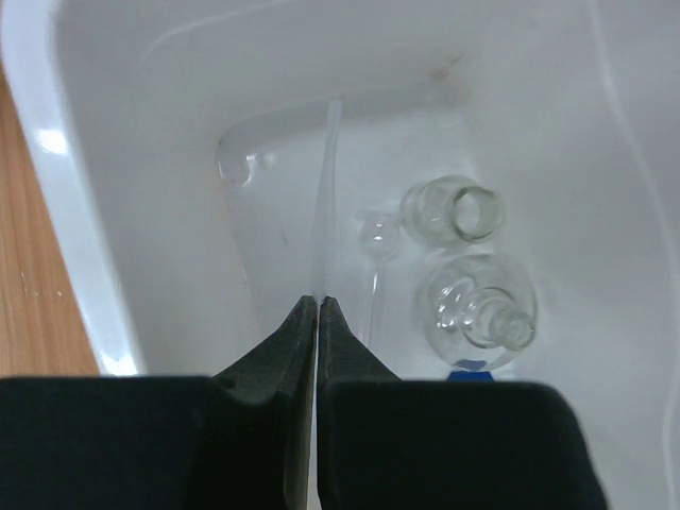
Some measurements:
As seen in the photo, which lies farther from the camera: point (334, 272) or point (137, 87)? Point (334, 272)
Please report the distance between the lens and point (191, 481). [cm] 3 cm
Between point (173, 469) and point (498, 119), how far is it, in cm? 28 cm
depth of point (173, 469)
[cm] 3 cm
